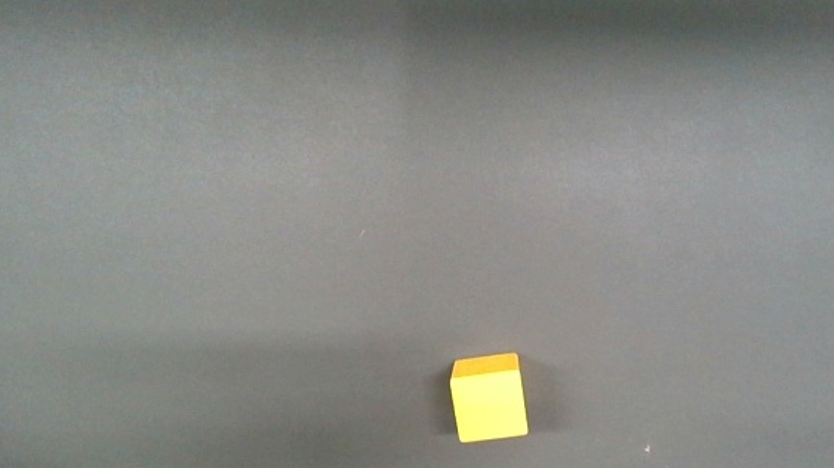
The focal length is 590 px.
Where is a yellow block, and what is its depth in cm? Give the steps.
Position in the image: (485, 384)
Endpoints: (482, 356), (493, 438)
Span in the image = sqrt((493 - 482)**2 + (438 - 356)**2) = 83 px
Physical span ~ 6.3 cm
Depth = focal length * physical span / span in the image = 590 * 6.3 / 83 = 44.8 cm
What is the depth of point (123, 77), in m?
0.433
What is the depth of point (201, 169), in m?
0.443
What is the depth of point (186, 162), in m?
0.443
